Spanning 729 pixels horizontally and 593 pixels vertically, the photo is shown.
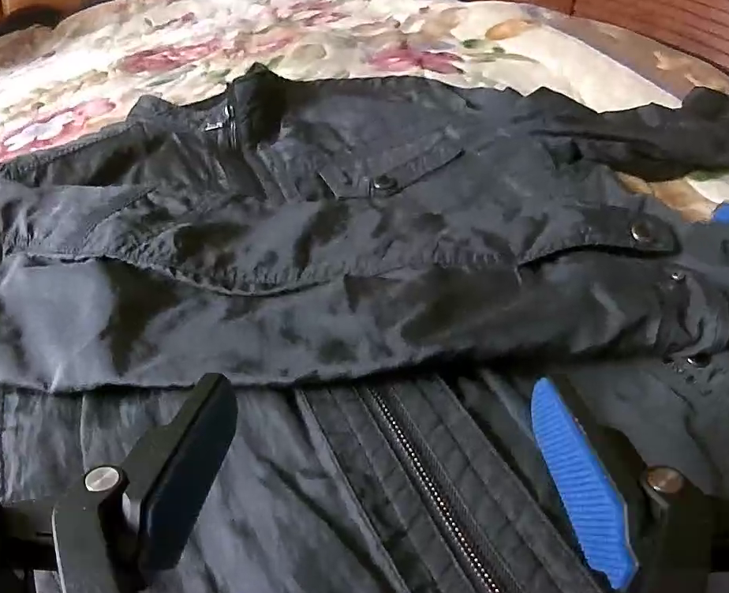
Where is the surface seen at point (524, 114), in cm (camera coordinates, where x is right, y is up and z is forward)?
(14.1, 15.9, 38.8)

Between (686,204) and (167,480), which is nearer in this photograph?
(167,480)

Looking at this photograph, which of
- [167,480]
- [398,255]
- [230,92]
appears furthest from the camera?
[230,92]

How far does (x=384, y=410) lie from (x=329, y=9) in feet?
3.264

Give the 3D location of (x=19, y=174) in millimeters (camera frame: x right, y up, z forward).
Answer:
(-290, 95, 320)

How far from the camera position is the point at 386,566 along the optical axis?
0.137 m

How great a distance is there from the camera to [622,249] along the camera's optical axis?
0.818 ft

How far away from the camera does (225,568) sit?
0.138 m

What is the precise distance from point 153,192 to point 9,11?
150.7cm

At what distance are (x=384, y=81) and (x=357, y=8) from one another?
0.585m

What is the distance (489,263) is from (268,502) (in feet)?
0.520

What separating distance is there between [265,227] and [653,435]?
0.759 feet

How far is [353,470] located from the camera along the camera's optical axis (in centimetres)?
16.7

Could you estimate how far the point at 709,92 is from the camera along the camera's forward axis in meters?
0.414

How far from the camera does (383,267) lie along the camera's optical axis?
24.7cm

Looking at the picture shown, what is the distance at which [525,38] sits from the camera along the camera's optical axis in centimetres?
58.5

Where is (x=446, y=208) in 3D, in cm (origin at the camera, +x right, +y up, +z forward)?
(5.0, 5.3, 28.8)

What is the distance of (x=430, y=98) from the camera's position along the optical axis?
426 millimetres

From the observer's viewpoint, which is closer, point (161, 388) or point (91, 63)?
point (161, 388)

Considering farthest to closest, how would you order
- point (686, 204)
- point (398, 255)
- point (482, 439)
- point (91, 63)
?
point (91, 63) → point (686, 204) → point (398, 255) → point (482, 439)

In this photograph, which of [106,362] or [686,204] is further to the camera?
[686,204]

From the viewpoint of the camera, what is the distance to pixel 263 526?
0.495ft

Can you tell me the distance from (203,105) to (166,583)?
0.455 metres
